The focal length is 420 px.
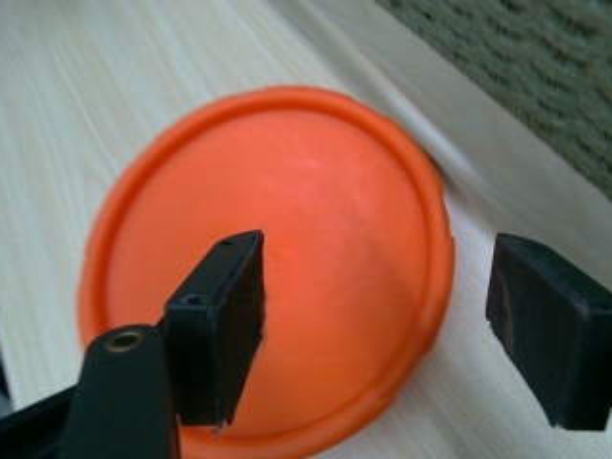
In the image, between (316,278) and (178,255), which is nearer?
(316,278)

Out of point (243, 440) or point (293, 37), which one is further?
point (293, 37)

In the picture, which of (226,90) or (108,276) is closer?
(108,276)

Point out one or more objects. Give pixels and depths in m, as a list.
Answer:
- orange disc (314,218): 0.171 m

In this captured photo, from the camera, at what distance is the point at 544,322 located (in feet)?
0.25

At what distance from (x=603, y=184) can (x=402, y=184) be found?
75mm

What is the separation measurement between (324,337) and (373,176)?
65 mm

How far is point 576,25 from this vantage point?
0.12 meters

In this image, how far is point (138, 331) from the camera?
0.230 feet

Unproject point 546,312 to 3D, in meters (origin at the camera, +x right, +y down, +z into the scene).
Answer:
(0.045, 0.016, 0.075)

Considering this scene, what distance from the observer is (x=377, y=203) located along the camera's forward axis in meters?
0.16

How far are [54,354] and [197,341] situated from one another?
0.16 meters

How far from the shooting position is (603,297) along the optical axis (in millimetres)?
66

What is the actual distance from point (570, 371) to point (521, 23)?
0.12 metres

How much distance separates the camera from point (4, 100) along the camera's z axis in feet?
0.91

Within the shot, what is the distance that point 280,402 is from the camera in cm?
14.7

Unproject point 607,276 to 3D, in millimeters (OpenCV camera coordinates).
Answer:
(107, 17, 139)

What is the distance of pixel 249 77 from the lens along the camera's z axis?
0.737ft
